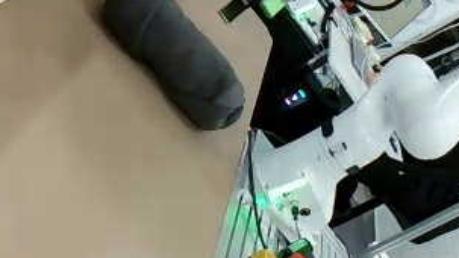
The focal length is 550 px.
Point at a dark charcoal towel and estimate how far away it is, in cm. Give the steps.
Location: (144, 18)
Edges: (153, 72), (198, 31)
Apparent size = √((198 - 153)² + (72 - 31)²) = 61 px
True size ≈ 6.9 cm
Distance from the camera = focal length × true size / apparent size = 550 × 6.9 / 61 = 62.2 cm
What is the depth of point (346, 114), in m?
1.025
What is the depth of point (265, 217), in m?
1.015
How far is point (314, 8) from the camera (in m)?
2.087
